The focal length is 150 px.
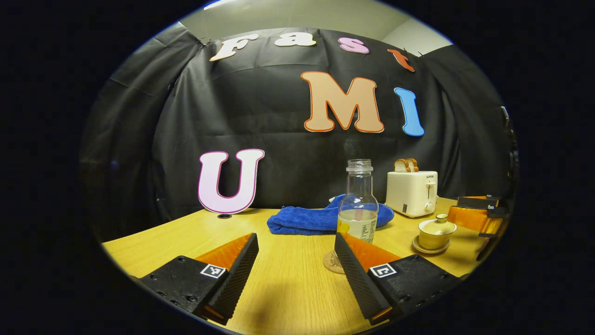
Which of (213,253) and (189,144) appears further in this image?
(189,144)

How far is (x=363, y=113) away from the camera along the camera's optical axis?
599mm

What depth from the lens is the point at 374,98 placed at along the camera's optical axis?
590mm

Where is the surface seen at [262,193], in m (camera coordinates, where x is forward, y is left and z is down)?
(0.673, 0.164, 0.124)

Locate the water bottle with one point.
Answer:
(358, 205)

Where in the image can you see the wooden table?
(288, 288)

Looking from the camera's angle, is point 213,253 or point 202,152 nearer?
point 213,253

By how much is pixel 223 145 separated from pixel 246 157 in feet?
0.485

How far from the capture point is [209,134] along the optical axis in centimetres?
65.9

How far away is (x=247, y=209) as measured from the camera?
636 millimetres

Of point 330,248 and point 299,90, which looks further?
point 299,90

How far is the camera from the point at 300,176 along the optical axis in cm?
66.0

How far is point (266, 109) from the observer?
2.079ft

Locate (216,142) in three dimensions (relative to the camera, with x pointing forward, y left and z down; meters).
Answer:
(0.664, 0.408, -0.162)

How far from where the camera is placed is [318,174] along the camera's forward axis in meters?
0.655

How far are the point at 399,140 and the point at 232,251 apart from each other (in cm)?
82.5

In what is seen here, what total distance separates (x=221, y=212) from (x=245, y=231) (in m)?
0.228

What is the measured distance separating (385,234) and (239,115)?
79.5cm

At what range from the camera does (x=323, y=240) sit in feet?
1.077
